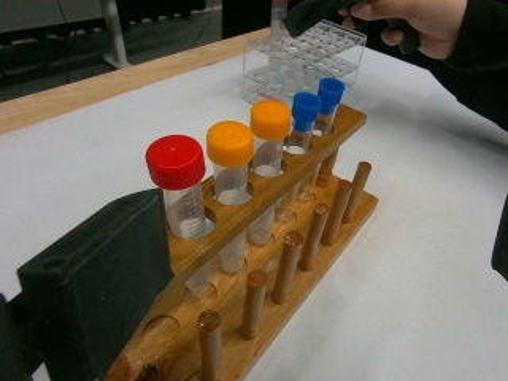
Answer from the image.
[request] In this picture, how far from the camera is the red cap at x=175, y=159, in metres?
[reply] about 0.124m
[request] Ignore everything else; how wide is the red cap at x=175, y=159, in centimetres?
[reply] about 2.0cm
